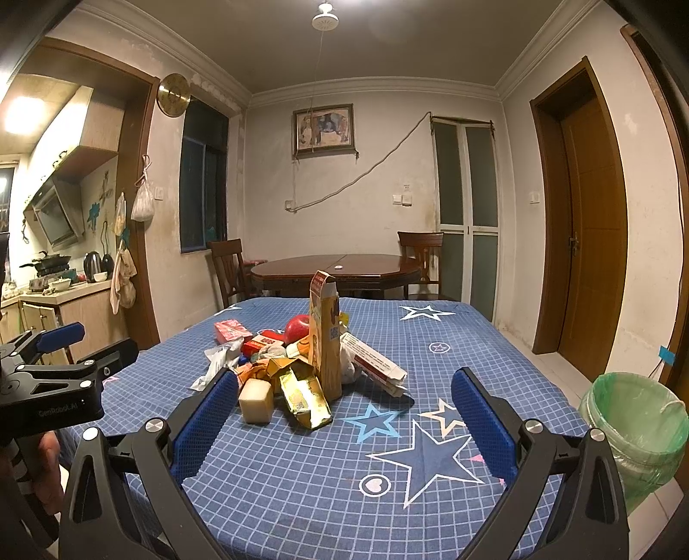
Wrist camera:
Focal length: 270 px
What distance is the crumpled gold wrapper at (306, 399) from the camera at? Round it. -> About 0.3 m.
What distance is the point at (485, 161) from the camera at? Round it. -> About 2.1 m.
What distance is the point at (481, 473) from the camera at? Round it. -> About 0.2 m.
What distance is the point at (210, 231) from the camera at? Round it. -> About 2.1 m.
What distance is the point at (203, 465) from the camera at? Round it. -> About 0.2 m.
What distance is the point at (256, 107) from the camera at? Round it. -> About 2.2 m.
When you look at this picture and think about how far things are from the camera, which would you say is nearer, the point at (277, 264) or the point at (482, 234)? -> The point at (277, 264), I think.
